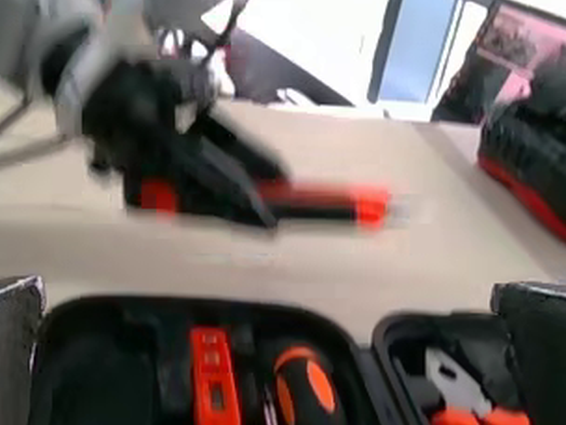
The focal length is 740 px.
Q1. What's the range from the camera to the spot at pixel x=535, y=209? Roughly is fine.
A1. Around 58 centimeters

Q2. Report the depth value at the spot at pixel x=123, y=399. Roughly is fine.
A2. Around 29 centimeters

Q3. Depth of the spot at pixel x=121, y=383 from the viewer? Roughly is fine.
A3. Around 30 centimeters

Q4. Measure how far the spot at pixel x=550, y=269 and the spot at pixel x=121, y=383 are from each other. Roughly is fine.
A4. Around 34 centimeters

Q5. Is the distance from the camera to the spot at pixel x=261, y=172 greater than the distance to the spot at pixel x=550, y=269? Reply YES or NO.
A5. NO

Q6. Camera-to-spot at pixel x=328, y=390 range? Roughly is fine.
A6. Around 30 centimeters

Q7. If you stretched a string from the spot at pixel x=123, y=399 straight to the spot at pixel x=261, y=172, how long would it be? Roughly is fine.
A7. Around 13 centimeters

Q8. Need depth of the spot at pixel x=503, y=13 from the camera. Roughly is fine.
A8. Around 120 centimeters

